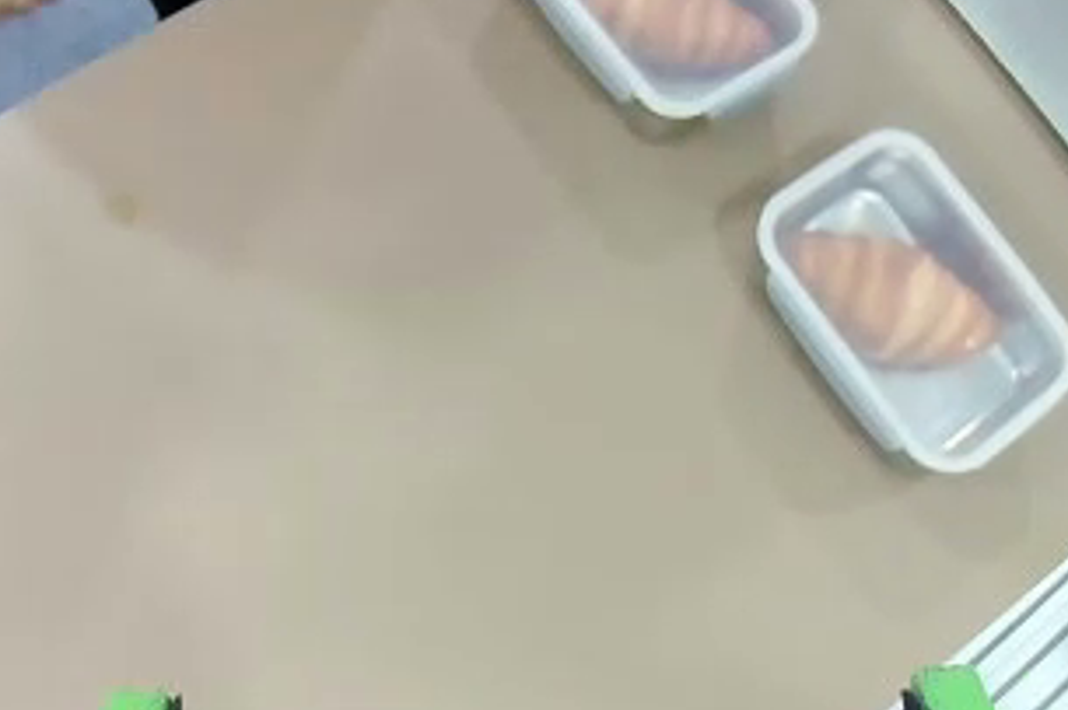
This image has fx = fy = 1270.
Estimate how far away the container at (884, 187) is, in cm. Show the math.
Real size: about 19.5 cm
Edges: (808, 173), (1018, 439)
Apparent size = sqrt((1018 - 808)^2 + (439 - 173)^2) = 339 px
Depth = focal length * real size / apparent size = 1270 * 19.5 / 339 = 73.1 cm
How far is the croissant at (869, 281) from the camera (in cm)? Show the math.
Real size: about 11.9 cm
Edges: (811, 232), (961, 358)
Apparent size = sqrt((961 - 811)^2 + (358 - 232)^2) = 196 px
Depth = focal length * real size / apparent size = 1270 * 11.9 / 196 = 77.1 cm
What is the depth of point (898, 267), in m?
0.720
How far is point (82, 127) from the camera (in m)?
0.735
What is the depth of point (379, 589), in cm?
68.0
